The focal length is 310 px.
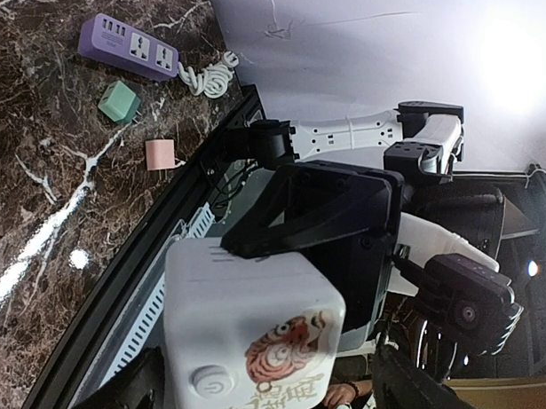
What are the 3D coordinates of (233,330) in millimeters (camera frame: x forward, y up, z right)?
(81, -36, -11)

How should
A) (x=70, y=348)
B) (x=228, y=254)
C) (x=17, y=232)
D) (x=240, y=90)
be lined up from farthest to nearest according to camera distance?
1. (x=240, y=90)
2. (x=70, y=348)
3. (x=17, y=232)
4. (x=228, y=254)

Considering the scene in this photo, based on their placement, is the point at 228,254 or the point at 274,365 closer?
the point at 274,365

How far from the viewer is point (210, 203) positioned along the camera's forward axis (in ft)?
1.83

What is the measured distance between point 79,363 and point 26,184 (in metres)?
0.22

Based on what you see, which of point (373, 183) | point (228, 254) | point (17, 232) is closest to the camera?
point (228, 254)

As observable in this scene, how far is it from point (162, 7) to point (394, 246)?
48.6 centimetres

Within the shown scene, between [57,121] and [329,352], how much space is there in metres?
0.34

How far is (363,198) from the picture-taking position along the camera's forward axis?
5.23 inches

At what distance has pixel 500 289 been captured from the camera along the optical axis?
10.4cm

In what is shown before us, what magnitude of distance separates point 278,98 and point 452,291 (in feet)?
2.23

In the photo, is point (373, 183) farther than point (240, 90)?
No

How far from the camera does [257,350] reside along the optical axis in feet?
0.28

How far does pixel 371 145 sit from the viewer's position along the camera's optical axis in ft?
1.66

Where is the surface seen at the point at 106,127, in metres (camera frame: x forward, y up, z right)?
(0.337, 0.098, -0.209)

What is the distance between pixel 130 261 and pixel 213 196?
222 millimetres

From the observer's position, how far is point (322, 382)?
0.10 m

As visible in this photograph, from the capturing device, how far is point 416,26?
507 millimetres

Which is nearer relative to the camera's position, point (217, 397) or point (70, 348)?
point (217, 397)

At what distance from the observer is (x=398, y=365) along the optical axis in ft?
0.25

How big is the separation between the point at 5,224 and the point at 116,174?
0.535 ft

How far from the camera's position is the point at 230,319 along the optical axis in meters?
0.08

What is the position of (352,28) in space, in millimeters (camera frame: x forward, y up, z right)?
(556, 370, 169)
